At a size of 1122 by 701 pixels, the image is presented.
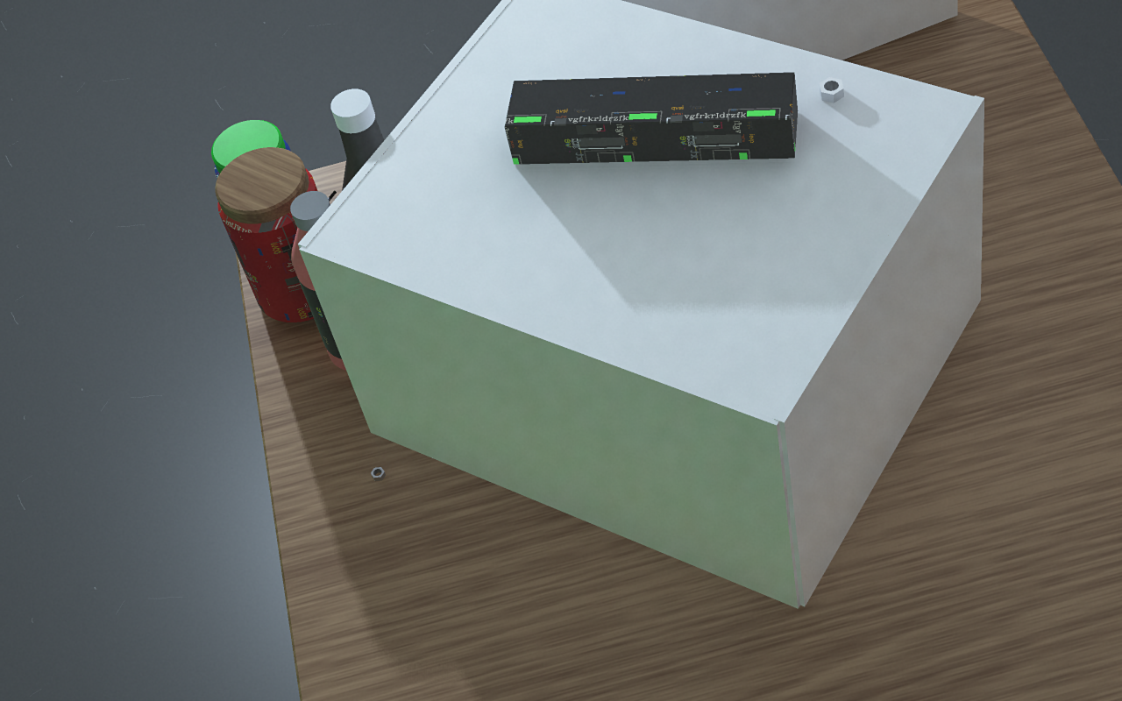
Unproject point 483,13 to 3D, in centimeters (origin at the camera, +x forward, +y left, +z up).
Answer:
(285.9, 11.6, 50.5)

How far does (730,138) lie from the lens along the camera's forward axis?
1.323m

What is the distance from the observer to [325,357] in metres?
1.576

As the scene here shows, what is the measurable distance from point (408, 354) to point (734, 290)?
0.258 meters

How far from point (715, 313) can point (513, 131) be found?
8.18 inches

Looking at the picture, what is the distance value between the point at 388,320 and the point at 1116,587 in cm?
54.3

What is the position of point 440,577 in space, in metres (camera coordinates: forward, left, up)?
(1.421, 0.090, -0.169)

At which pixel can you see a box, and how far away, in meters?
[653,118], 1.322 meters

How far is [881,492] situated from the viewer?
1407mm

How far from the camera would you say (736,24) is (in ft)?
5.319

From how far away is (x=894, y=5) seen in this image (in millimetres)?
1674

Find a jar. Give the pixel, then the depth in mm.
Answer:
[266,225], 1512 mm

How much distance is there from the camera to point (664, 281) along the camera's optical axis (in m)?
1.278

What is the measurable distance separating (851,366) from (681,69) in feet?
0.908

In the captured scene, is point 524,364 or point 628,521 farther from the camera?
point 628,521

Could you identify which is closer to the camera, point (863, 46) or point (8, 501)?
point (863, 46)

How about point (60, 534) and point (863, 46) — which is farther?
point (60, 534)

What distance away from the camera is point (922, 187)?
1295mm

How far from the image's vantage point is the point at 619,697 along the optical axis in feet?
4.377
